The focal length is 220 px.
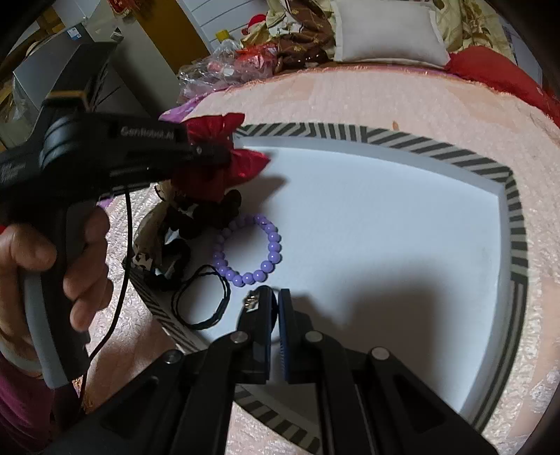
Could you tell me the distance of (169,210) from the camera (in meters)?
0.20

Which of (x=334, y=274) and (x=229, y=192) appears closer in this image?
(x=334, y=274)

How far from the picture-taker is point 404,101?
22.5 cm

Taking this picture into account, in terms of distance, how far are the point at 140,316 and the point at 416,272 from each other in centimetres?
26.5

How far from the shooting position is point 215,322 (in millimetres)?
158

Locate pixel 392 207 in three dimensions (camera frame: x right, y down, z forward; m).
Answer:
(0.098, -0.026, 0.151)

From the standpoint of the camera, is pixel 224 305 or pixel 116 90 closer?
pixel 224 305

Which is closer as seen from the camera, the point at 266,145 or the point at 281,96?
the point at 266,145

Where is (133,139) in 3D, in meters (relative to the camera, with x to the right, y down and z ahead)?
(-0.067, -0.049, 0.081)

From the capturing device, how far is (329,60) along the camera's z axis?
0.53m

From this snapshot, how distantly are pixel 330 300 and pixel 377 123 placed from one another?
8.98 inches

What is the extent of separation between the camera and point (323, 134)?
7.71 inches

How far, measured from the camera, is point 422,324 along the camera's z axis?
102 mm

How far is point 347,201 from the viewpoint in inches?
6.70

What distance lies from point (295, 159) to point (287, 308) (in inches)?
6.84

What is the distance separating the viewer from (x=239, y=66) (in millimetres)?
606

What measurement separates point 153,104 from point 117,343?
179.7 centimetres

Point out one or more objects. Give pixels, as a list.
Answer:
- striped-rim tray (518, 245)
- purple bead bracelet (250, 250)
